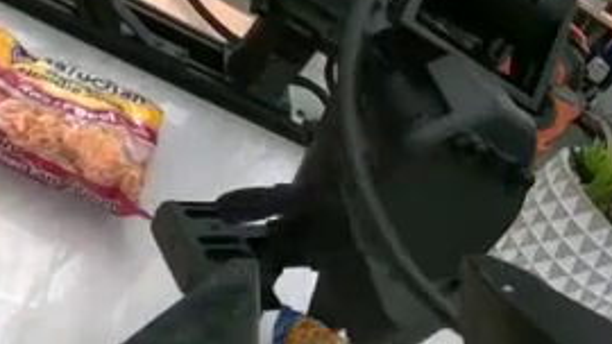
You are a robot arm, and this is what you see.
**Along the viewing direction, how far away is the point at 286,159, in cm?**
60.4 centimetres

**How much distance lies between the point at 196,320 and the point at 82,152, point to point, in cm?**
35.3 centimetres

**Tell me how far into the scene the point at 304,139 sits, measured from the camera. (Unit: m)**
0.626 metres

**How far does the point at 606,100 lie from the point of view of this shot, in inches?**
159.0 inches

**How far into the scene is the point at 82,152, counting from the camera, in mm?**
414 millimetres

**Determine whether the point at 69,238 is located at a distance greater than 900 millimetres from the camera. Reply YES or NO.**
NO

